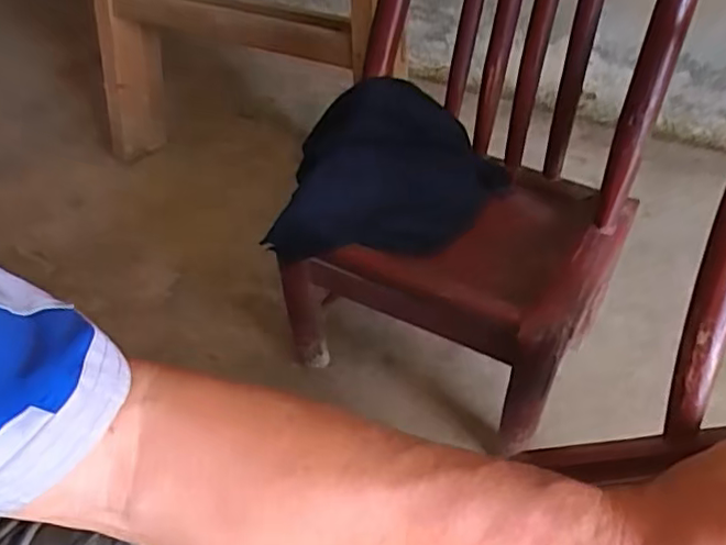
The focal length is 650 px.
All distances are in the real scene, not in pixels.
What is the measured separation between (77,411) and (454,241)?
1.814 feet

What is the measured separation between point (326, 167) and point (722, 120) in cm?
77.2

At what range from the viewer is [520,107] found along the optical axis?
2.392 ft

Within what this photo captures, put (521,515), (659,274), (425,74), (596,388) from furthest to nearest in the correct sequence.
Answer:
1. (425,74)
2. (659,274)
3. (596,388)
4. (521,515)

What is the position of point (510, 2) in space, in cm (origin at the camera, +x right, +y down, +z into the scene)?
(14.5, -26.4, 63.9)

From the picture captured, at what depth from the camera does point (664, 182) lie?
112.2 centimetres

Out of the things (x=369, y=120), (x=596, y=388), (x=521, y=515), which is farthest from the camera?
(x=596, y=388)

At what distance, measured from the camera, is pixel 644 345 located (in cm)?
96.8

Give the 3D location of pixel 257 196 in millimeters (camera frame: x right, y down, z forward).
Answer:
(-204, -148, 1268)

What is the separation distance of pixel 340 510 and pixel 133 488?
9.3 centimetres

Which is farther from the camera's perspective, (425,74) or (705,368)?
(425,74)

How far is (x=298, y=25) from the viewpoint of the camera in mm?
998

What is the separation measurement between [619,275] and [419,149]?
1.406ft

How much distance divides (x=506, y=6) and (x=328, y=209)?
295mm

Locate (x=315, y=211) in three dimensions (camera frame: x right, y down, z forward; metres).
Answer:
(-0.057, -0.073, 0.782)

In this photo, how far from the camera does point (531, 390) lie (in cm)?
68.4

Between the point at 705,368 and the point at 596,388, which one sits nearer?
the point at 705,368

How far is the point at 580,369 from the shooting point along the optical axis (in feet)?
3.059

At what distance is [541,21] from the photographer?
0.643m

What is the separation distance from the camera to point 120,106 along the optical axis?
1.384 m

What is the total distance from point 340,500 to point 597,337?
0.754m

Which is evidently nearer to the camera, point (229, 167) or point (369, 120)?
point (369, 120)

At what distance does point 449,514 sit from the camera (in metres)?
0.286
